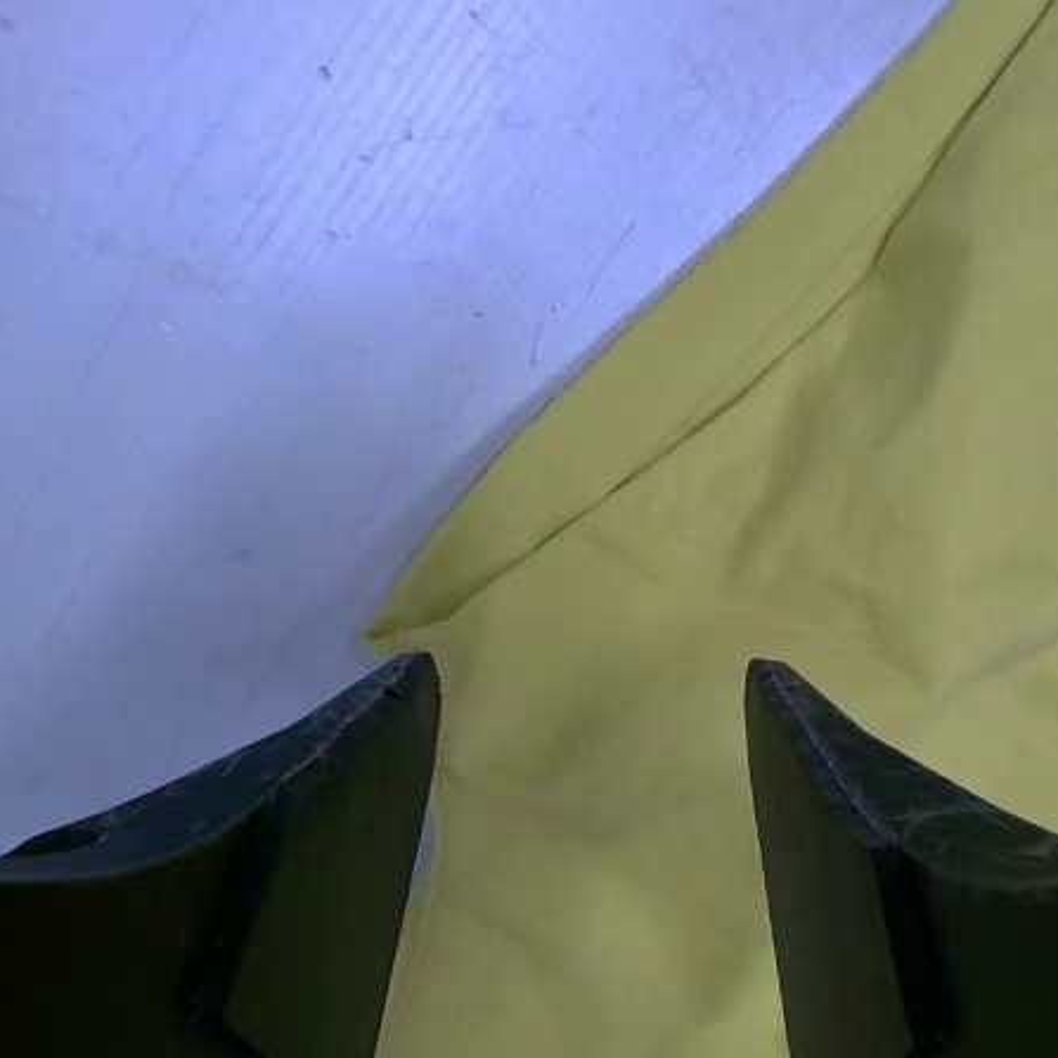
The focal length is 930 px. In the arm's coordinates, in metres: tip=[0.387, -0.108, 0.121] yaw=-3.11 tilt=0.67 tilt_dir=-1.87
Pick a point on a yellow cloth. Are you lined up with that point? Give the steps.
Yellow cloth: pixel (1018, 427)
Where the gripper would land if lowered straight down: (513, 554)
Offset right in the image ~ 0.123 m
Offset up in the image ~ 0.032 m
Image right, in the arm's axes = (cos(yaw), sin(yaw)) = (cos(-3.11), sin(-3.11)) = (-1.000, -0.032)
Image up, in the arm's axes = (-sin(yaw), cos(yaw)) = (0.032, -1.000)
Move = offset right * image right + offset up * image up = 0.123 * (-1.000, -0.032) + 0.032 * (0.032, -1.000) = (-0.122, -0.036) m
New position = tip + move = (0.387, -0.108) + (-0.122, -0.036) = (0.265, -0.144) m
Distance to move = sqrt((-0.122)**2 + (-0.036)**2) = 0.127 m
Lined up (within 0.02 m)? 0.127 >= 0.02, so no
